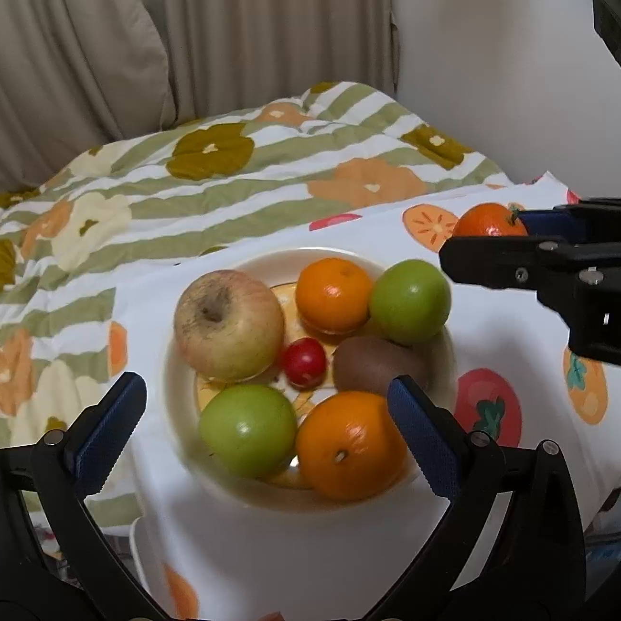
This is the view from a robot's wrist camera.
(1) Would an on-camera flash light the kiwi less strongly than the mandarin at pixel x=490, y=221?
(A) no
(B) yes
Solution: (B) yes
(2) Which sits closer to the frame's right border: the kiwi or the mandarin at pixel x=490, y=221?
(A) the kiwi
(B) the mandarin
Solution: (B) the mandarin
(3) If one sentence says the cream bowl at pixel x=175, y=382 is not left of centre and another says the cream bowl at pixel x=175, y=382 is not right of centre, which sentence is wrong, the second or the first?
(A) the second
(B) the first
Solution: (B) the first
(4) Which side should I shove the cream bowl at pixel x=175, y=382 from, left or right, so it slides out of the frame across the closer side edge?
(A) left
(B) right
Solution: (B) right
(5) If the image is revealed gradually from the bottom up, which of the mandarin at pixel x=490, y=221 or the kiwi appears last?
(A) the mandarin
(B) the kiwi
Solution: (A) the mandarin
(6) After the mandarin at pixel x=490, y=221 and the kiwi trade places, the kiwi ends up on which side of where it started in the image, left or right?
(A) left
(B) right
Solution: (B) right
